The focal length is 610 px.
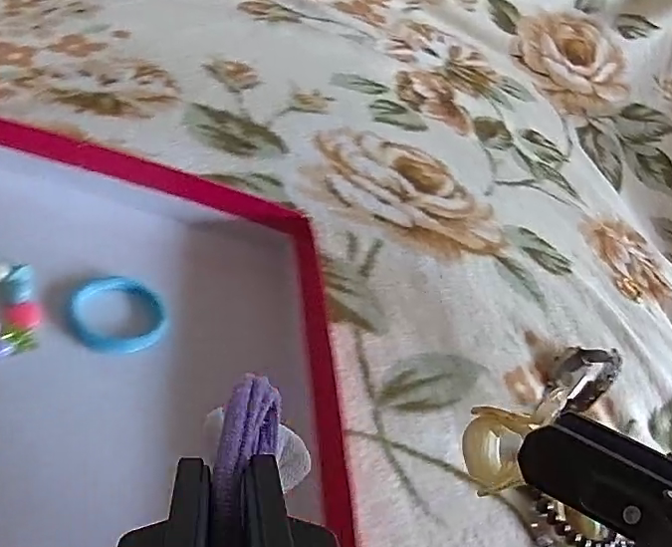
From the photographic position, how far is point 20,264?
8.65 inches

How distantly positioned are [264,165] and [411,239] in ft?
0.324

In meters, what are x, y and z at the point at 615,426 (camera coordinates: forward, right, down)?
(0.371, 0.190, 0.096)

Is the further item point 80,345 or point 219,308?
point 219,308

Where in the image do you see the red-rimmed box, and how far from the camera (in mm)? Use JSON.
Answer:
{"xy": [319, 336], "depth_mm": 260}

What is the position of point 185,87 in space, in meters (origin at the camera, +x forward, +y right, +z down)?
(0.368, -0.091, -0.119)

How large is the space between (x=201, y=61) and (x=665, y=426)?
421 millimetres

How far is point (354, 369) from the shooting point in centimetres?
29.1

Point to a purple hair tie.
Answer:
(252,425)

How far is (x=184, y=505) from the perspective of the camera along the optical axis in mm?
97

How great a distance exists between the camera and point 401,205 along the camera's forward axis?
391 mm

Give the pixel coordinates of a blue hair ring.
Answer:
(115, 316)

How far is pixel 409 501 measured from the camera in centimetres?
25.2

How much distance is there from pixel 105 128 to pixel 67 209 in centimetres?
7.9

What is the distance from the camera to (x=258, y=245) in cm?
30.2

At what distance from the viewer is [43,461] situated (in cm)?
18.2

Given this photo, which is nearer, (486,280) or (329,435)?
(329,435)

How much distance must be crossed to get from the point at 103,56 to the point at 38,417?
0.255 metres

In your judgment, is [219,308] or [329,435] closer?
[329,435]

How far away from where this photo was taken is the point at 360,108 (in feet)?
1.488
